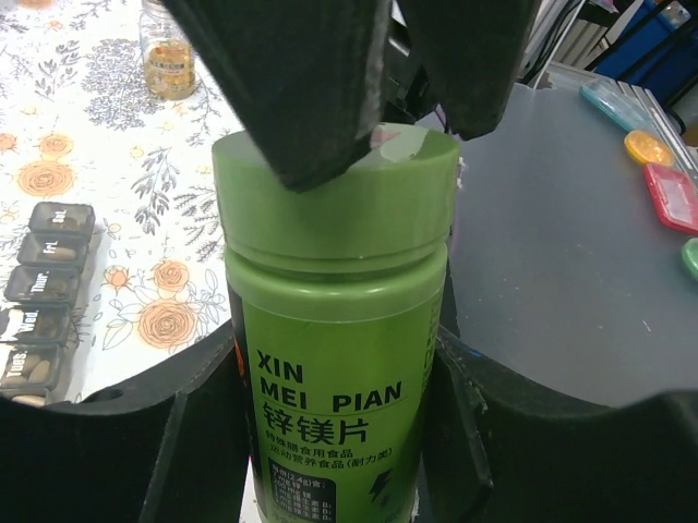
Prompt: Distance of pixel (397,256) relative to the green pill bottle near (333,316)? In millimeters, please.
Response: 16 millimeters

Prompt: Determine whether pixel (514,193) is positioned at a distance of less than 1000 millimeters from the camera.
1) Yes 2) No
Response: 1

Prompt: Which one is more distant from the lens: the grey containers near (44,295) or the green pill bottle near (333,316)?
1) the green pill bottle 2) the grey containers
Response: 2

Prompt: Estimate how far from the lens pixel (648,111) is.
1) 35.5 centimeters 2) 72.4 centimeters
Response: 2

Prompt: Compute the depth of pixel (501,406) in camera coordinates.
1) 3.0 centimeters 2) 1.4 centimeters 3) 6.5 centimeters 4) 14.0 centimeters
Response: 3

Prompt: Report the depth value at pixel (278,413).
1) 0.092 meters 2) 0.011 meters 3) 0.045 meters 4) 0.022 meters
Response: 1

